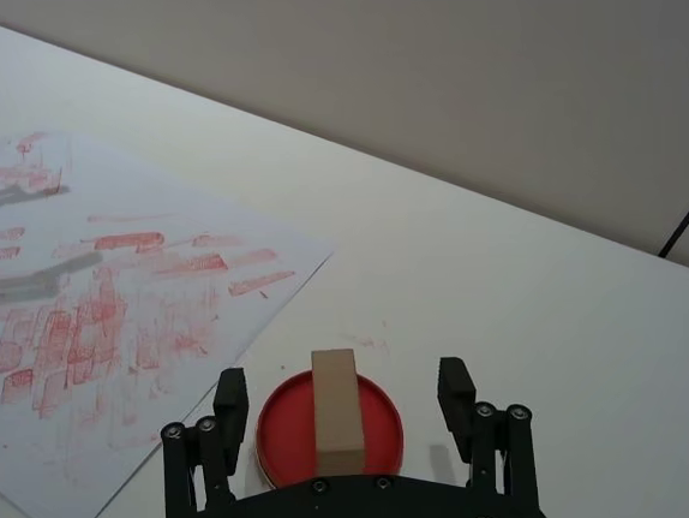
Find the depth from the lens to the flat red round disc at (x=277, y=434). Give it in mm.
197

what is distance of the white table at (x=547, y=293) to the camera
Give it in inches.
11.6

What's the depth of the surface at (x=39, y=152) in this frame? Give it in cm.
35.3

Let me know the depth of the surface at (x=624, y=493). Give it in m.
0.206

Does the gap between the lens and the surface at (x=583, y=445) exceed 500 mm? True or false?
False

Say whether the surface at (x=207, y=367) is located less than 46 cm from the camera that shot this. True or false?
True

